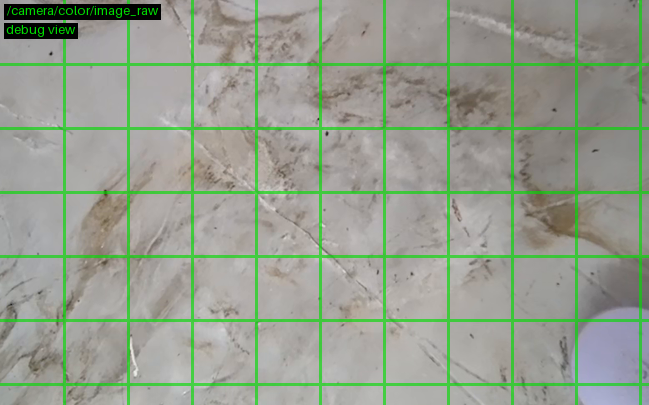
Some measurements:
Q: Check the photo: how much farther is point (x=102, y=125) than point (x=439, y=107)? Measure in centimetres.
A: 7.7 centimetres
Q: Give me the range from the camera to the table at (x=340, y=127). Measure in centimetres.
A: 26.5 centimetres
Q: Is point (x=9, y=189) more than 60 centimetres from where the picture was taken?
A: nope
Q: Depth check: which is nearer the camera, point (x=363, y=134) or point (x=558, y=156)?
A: point (x=558, y=156)
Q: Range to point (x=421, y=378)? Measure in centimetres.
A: 23.2 centimetres
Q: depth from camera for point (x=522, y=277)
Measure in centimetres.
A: 22.2 centimetres
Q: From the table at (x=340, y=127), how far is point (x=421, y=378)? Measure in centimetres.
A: 11.2 centimetres
